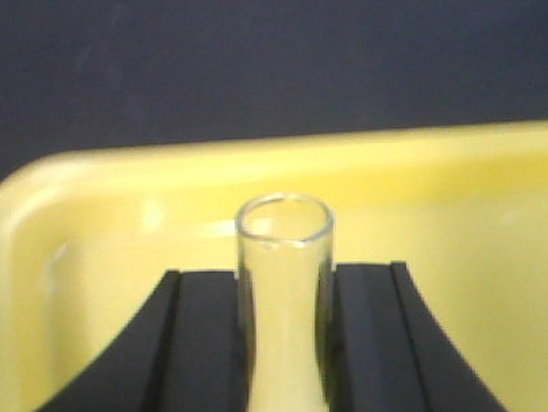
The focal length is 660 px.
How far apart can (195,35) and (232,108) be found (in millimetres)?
44

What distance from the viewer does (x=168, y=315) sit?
0.324 ft

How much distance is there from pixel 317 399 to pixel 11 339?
140mm

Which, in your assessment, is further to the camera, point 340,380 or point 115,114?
point 115,114

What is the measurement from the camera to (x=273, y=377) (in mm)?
112

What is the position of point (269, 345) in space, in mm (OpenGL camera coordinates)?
(-1, -22, -109)

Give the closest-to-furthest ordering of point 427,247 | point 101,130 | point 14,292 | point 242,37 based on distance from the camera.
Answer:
point 14,292
point 101,130
point 427,247
point 242,37

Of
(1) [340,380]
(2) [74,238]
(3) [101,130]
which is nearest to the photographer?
(1) [340,380]

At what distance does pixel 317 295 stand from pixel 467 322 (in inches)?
8.26

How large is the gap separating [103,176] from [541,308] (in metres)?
0.207

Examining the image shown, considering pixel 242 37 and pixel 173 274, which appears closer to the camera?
pixel 173 274

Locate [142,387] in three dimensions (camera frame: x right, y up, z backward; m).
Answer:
(-0.015, -0.021, -0.080)

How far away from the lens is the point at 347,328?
102 mm

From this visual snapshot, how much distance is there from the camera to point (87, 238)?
0.854 ft

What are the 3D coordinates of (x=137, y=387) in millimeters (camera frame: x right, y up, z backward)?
(-16, -21, -80)

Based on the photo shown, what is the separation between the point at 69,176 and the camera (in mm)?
242

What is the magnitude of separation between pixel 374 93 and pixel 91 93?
140 millimetres

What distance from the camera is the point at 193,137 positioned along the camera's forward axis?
29.7 centimetres

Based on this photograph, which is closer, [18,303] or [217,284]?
[217,284]

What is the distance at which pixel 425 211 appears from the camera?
313mm

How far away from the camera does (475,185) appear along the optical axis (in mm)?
317

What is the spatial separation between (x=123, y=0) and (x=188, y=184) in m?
0.118

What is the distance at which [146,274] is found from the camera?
265mm
